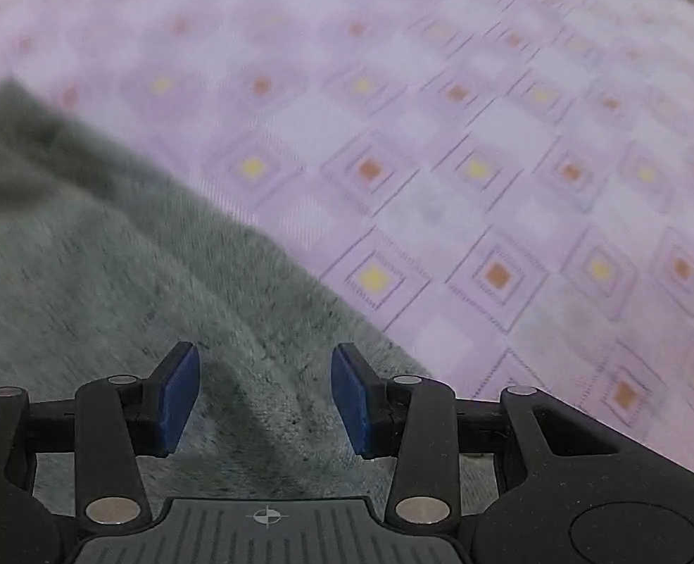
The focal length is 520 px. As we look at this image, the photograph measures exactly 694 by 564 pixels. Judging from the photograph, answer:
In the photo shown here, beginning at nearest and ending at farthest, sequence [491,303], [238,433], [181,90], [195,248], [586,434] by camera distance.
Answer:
[586,434], [238,433], [195,248], [491,303], [181,90]

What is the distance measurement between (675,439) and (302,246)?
0.18 meters

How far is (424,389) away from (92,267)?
0.402 feet

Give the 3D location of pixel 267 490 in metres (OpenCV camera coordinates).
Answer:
(-0.021, 0.060, 0.140)

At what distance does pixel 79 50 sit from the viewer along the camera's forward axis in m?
0.25

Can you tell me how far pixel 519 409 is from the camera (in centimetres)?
8.7

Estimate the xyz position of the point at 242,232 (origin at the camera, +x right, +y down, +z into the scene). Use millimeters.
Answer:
(-36, -17, 178)

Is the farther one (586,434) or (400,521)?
(586,434)

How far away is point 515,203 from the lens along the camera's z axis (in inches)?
9.01

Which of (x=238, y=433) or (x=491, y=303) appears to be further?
(x=491, y=303)

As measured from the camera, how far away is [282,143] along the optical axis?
229 millimetres

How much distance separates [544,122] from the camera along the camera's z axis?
0.26 m

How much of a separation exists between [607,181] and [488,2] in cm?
15.2

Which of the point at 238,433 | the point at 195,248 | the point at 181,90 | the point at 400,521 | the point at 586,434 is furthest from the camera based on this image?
the point at 181,90

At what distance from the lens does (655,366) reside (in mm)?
199

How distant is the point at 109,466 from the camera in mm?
64

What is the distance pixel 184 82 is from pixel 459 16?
0.18 meters

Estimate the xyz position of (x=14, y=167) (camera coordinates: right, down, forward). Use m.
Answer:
(-0.140, -0.047, 0.185)

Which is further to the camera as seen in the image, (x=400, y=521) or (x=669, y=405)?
(x=669, y=405)

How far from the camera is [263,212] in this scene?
211 mm

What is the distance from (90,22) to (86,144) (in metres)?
0.11

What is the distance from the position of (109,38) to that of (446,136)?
0.20 meters

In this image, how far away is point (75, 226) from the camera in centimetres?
16.8
